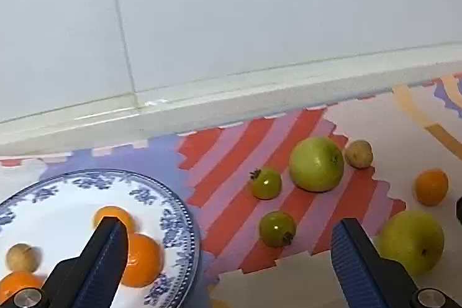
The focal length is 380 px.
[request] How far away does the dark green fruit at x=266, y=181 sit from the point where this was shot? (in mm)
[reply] 325 mm
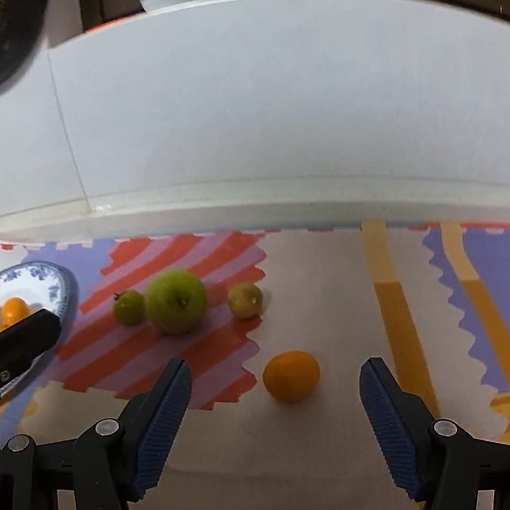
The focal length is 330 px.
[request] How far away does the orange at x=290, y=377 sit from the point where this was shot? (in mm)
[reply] 188 mm
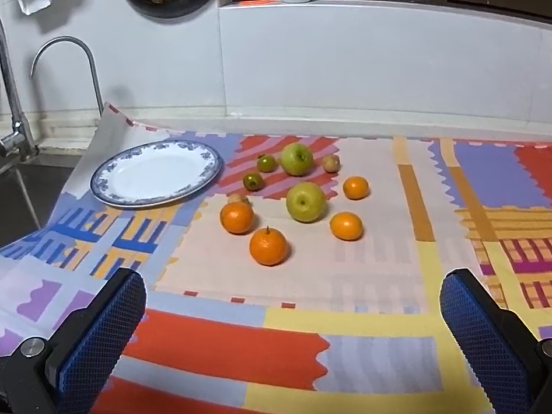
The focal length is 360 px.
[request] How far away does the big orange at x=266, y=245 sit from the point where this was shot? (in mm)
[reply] 368 mm
